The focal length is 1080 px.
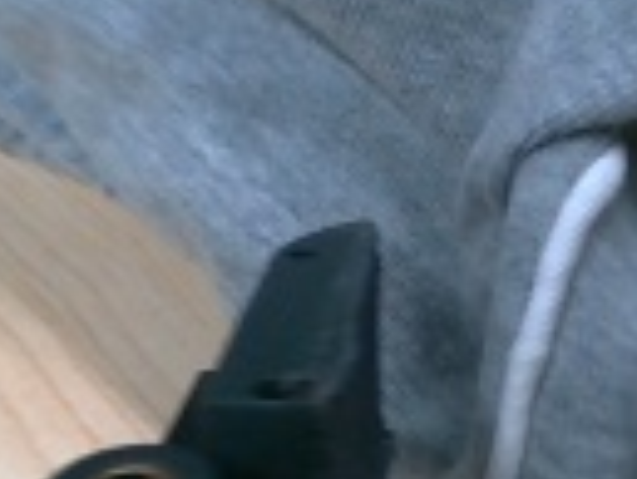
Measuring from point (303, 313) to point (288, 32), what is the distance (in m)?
0.057

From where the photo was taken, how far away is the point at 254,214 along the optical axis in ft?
0.403

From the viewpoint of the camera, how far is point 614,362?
0.295 ft

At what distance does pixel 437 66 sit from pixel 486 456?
0.041m

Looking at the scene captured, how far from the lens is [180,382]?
5.96 inches

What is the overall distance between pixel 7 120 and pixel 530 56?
0.349ft

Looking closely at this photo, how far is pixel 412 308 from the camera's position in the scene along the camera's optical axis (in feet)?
0.365

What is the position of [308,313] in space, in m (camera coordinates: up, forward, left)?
(-0.006, 0.084, 0.000)

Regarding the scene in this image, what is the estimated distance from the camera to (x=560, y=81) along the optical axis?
0.312 ft

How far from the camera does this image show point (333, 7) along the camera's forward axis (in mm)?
113

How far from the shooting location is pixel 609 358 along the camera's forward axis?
0.090 metres

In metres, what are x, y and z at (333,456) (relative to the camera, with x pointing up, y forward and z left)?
(-0.015, 0.073, -0.001)

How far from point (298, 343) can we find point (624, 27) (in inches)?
1.64

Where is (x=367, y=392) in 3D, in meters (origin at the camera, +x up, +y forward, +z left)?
(-0.012, 0.084, -0.004)

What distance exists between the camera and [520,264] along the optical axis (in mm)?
93

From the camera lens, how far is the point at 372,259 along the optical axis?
9.3 cm

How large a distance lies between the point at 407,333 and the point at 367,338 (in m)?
0.026

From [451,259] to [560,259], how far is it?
0.068 ft

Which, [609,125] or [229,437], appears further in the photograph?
[609,125]
